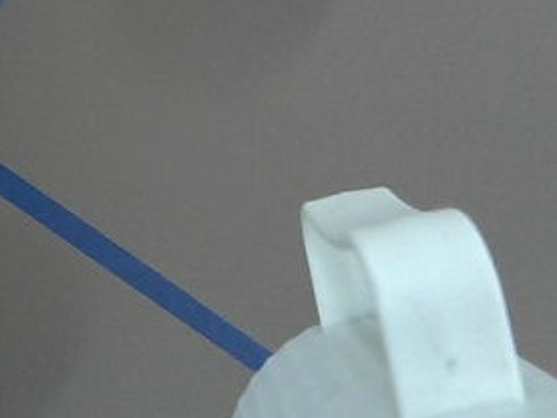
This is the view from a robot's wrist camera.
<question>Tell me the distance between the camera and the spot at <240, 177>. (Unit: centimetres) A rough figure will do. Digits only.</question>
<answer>35</answer>
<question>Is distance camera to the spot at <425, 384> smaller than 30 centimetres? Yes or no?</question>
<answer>yes</answer>
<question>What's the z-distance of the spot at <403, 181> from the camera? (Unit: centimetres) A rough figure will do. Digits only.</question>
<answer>36</answer>
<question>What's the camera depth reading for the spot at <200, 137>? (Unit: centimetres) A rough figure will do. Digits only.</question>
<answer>34</answer>
